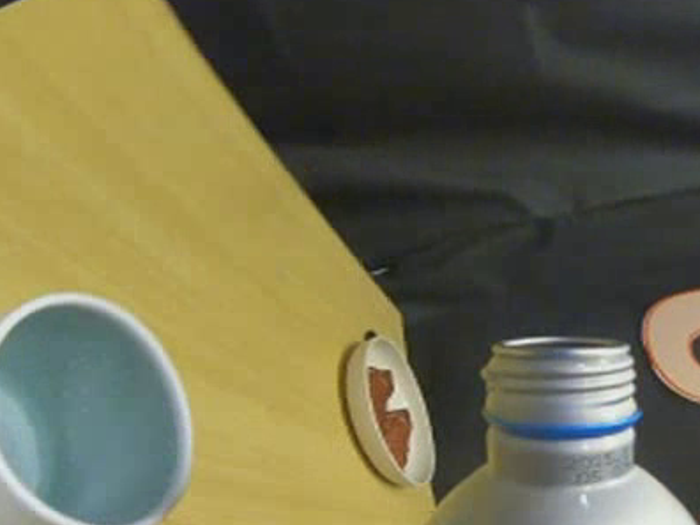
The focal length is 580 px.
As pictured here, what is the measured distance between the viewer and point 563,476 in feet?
0.294

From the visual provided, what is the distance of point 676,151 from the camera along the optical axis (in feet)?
2.961

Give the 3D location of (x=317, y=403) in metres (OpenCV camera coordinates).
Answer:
(-0.033, 0.145, 0.520)

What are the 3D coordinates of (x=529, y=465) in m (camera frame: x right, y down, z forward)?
(0.031, 0.041, 0.093)

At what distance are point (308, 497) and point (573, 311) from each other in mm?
713

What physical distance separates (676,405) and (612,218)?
0.431 m

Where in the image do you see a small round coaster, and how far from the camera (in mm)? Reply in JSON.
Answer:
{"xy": [389, 412], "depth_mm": 661}

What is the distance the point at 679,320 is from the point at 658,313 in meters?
0.042

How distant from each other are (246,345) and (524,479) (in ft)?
1.144

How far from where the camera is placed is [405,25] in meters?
0.708

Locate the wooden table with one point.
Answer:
[71,156]

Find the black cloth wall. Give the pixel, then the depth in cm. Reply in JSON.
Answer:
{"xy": [564, 48], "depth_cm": 74.6}

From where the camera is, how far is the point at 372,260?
1.052 meters

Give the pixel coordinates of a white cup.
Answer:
[9,428]

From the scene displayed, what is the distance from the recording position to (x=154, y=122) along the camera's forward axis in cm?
36.4

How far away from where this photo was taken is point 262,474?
14.91 inches

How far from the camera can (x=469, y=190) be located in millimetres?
953

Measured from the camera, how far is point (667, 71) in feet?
2.540

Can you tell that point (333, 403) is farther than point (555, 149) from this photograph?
No

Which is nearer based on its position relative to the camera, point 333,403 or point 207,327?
point 207,327

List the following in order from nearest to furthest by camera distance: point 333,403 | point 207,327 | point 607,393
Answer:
point 607,393
point 207,327
point 333,403
